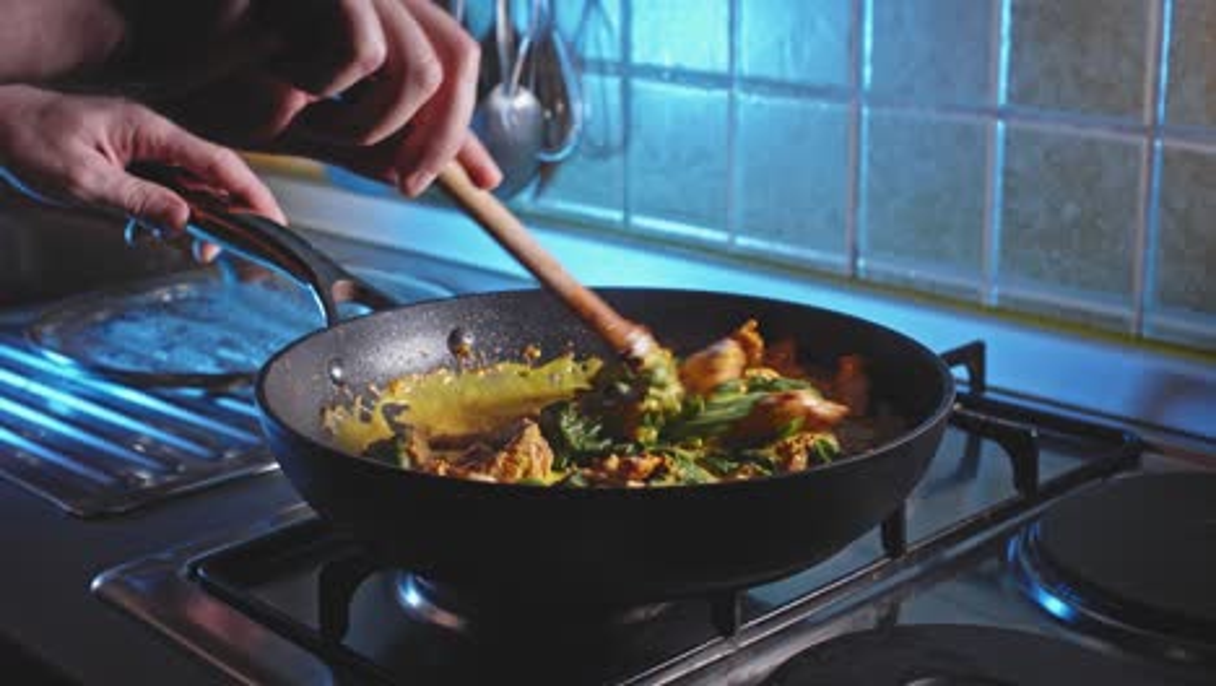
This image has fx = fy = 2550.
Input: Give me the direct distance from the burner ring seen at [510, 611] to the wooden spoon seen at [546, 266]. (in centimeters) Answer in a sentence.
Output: The vector from the burner ring seen at [510, 611] to the wooden spoon seen at [546, 266] has a length of 15.4 centimeters.
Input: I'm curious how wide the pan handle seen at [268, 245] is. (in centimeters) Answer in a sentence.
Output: For the pan handle seen at [268, 245], the width is 2.0 centimeters.
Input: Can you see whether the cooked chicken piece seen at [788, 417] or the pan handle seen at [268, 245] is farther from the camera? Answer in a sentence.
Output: Seen from the camera, of the cooked chicken piece seen at [788, 417] and the pan handle seen at [268, 245] the further one is the pan handle.
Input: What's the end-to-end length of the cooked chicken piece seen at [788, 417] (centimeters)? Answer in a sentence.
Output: In real life, the cooked chicken piece seen at [788, 417] is about 4.7 centimeters long.
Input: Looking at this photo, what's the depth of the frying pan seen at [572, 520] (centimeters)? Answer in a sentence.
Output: The camera is separated from the frying pan seen at [572, 520] by 86.2 centimeters.
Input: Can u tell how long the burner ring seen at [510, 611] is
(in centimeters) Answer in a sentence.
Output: The real-world length of the burner ring seen at [510, 611] comes to approximately 10.1 centimeters.
